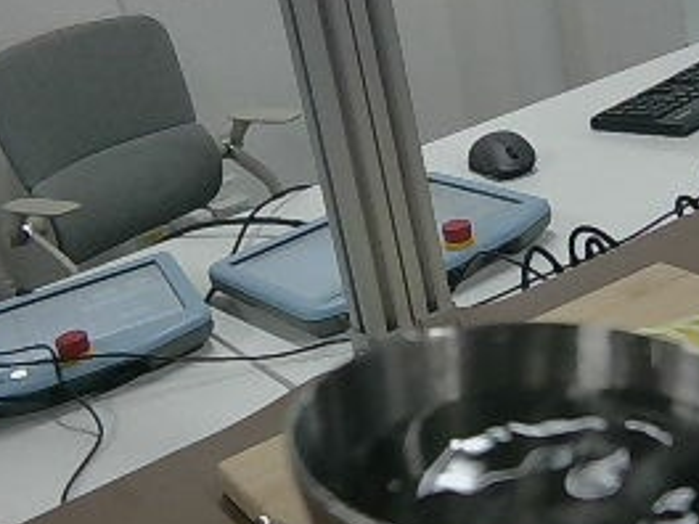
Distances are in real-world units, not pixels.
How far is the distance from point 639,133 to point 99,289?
664mm

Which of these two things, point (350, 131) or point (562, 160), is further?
point (562, 160)

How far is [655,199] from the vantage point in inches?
49.31

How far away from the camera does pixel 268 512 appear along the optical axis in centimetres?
62.8

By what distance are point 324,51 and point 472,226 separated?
0.529m

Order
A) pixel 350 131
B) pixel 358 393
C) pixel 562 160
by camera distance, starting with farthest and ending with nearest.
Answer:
pixel 562 160, pixel 350 131, pixel 358 393

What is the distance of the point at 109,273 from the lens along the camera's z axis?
1.288 metres

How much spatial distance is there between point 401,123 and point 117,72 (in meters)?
1.822

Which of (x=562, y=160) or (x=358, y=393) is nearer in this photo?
(x=358, y=393)

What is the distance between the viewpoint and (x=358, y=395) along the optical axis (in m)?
0.239

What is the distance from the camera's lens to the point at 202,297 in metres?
1.229

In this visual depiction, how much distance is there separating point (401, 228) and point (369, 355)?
52.0 cm

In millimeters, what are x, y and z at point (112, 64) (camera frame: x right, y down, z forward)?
(-469, -393, 2465)

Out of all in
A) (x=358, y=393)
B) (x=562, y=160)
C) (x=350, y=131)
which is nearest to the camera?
(x=358, y=393)

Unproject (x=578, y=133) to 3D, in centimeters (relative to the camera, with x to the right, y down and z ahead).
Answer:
(28.7, -16.1, 152.2)

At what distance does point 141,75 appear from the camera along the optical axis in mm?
2509

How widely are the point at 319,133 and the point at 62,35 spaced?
1798 mm

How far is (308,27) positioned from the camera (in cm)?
70.4

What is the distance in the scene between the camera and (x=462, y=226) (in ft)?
3.810

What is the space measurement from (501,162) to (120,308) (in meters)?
0.482

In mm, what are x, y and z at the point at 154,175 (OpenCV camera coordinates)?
(-385, -172, 2475)

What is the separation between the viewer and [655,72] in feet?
5.556

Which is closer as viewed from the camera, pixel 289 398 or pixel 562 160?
pixel 289 398
